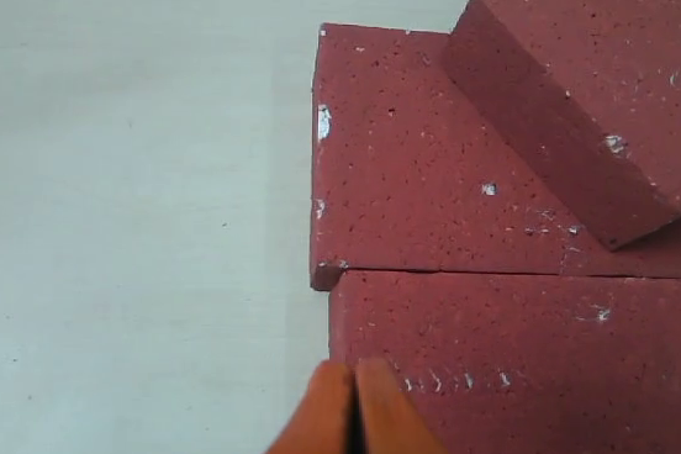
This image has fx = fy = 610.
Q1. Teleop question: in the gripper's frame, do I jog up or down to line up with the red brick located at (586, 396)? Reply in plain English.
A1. In the gripper's own frame, pointing straight at the red brick located at (586, 396) requires the gripper to move down.

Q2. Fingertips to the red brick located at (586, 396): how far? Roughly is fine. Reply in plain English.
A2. The straight-line distance between the gripper tips and the red brick located at (586, 396) is 17 centimeters.

